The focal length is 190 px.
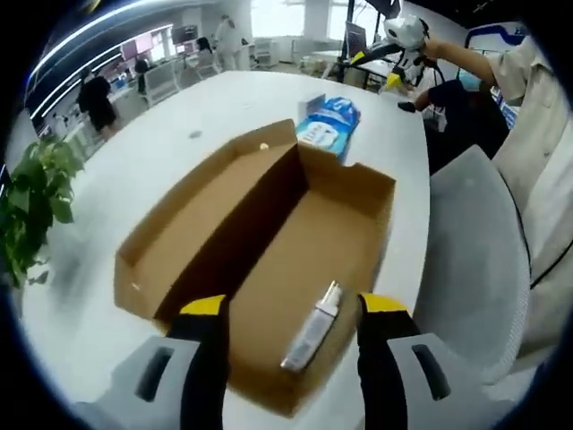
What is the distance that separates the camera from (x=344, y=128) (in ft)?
1.30

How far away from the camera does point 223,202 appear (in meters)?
0.22

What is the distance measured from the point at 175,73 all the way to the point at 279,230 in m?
2.85

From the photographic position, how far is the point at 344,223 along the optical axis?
28.9 cm

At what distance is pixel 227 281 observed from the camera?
0.22 m

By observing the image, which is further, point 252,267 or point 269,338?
point 252,267

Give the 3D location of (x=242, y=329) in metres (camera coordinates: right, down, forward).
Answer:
(-0.064, 0.143, 0.196)

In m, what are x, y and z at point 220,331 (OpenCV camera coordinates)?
(-0.036, 0.058, 0.075)

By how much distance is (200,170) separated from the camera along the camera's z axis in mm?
303

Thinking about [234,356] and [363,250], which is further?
[363,250]

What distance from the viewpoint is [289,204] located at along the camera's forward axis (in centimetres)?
30.2

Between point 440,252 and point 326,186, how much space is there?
25.6cm

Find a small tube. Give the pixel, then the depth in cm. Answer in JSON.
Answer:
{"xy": [311, 326], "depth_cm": 17.7}

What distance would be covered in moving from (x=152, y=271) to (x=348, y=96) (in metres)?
0.81

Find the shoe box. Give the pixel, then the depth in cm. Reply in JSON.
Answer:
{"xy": [269, 242], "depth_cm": 26.7}

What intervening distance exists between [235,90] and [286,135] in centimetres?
60.6

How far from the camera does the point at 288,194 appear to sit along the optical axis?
0.29m

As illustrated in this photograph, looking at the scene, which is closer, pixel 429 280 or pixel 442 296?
pixel 442 296

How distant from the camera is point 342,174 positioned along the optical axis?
0.26m
